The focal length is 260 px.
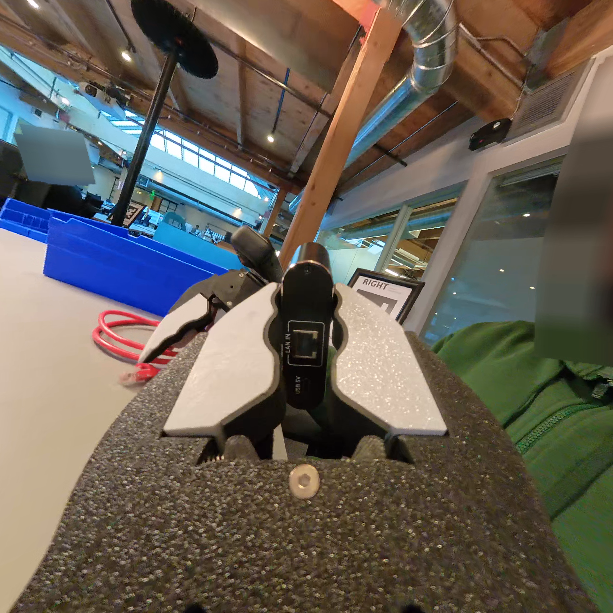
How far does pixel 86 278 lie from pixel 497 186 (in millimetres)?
2742

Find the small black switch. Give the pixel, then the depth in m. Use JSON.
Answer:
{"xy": [306, 348], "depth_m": 0.114}

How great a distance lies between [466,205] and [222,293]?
257.0cm

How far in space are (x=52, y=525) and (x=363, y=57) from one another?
2.431 metres

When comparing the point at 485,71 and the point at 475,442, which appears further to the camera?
the point at 485,71

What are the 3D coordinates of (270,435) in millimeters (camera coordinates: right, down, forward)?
(-35, 125, 249)

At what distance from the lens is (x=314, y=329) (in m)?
0.113

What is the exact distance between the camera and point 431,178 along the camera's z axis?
2.845m

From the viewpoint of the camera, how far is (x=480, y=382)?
0.322 metres

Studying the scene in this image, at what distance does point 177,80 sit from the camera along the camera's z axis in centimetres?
454.8

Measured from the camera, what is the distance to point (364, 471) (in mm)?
51

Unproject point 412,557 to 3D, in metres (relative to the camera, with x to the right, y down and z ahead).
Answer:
(0.017, 0.040, 0.041)

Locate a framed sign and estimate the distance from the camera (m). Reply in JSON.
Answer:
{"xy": [388, 298], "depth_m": 0.743}

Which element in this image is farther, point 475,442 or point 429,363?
point 429,363

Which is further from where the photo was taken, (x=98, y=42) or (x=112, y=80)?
(x=112, y=80)

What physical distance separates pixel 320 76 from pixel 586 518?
2.505 metres

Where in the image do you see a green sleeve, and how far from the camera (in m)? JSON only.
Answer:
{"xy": [530, 414], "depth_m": 0.255}

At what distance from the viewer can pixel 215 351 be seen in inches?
3.33

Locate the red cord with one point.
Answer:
(112, 335)

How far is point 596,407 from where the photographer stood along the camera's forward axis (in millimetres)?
236

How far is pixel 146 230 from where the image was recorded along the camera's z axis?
168.27 inches
